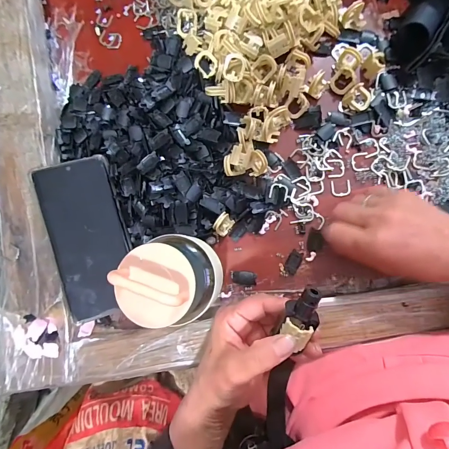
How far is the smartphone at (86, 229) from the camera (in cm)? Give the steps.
Edges: (65, 162), (107, 315)
Actual size across the line of sight ≈ 16.5 cm
Apparent size = sqrt((107 - 65)^2 + (315 - 162)^2) = 159 px
Focal length ≈ 300 px
Depth = focal length * actual size / apparent size = 300 * 16.5 / 159 = 31.1 cm
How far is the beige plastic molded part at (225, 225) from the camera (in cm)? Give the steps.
Edges: (230, 217), (216, 233)
Actual size across the line of sight ≈ 2.2 cm
Apparent size = sqrt((230 - 216)^2 + (233 - 217)^2) = 21 px
Depth = focal length * actual size / apparent size = 300 * 2.2 / 21 = 31.4 cm
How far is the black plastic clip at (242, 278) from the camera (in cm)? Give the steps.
Edges: (230, 276), (256, 278)
Actual size across the line of sight ≈ 2.7 cm
Apparent size = sqrt((256 - 230)^2 + (278 - 276)^2) = 26 px
Depth = focal length * actual size / apparent size = 300 * 2.7 / 26 = 31.2 cm
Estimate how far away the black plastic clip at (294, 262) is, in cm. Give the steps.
Edges: (299, 252), (287, 274)
Actual size across the line of sight ≈ 2.6 cm
Apparent size = sqrt((299 - 287)^2 + (274 - 252)^2) = 25 px
Depth = focal length * actual size / apparent size = 300 * 2.6 / 25 = 31.2 cm
